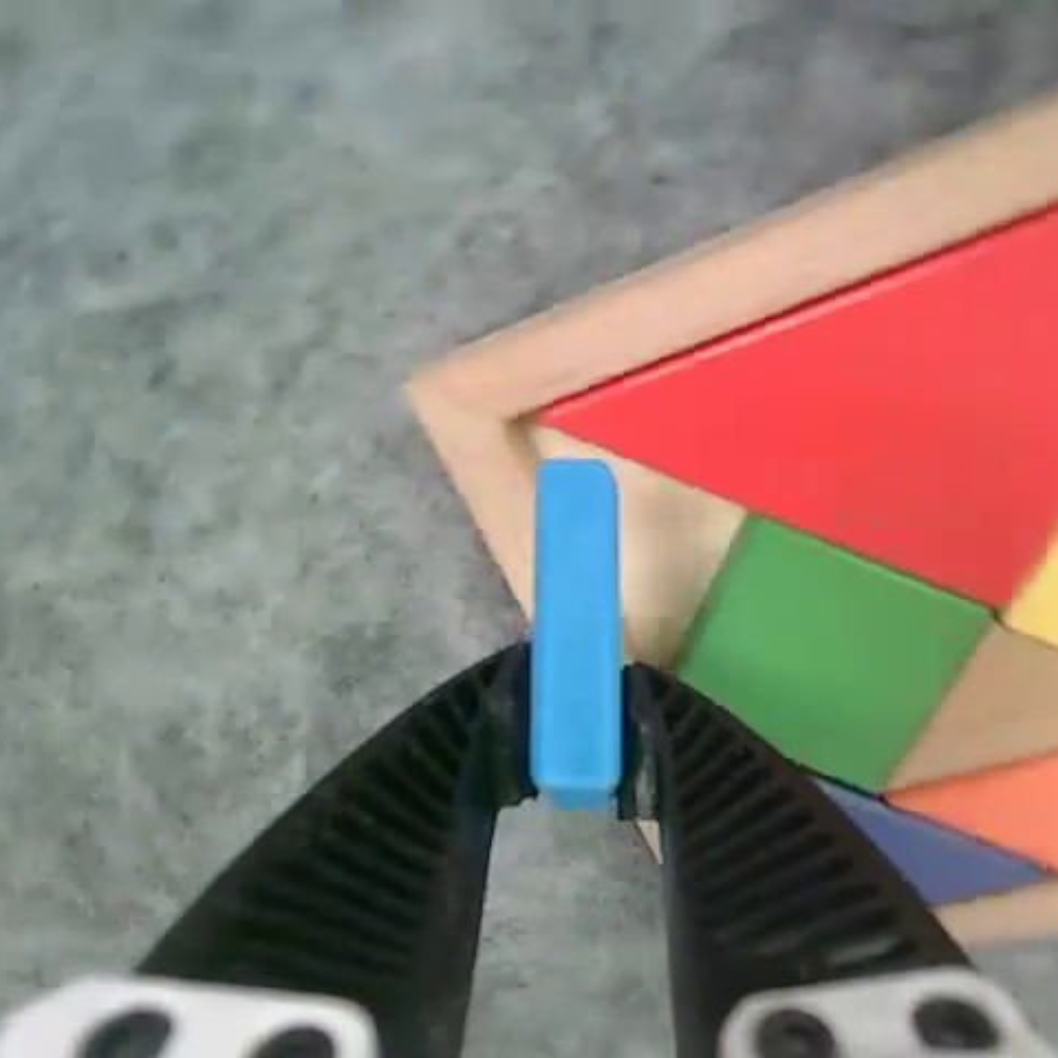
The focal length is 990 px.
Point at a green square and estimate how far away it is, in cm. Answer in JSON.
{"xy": [829, 653], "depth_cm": 14.5}
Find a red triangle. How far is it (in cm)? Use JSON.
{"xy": [955, 395], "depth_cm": 12.6}
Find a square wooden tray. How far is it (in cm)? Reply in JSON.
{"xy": [801, 265], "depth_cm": 12.2}
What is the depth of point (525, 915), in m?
0.185
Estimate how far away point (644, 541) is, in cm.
14.5
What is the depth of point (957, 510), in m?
0.133
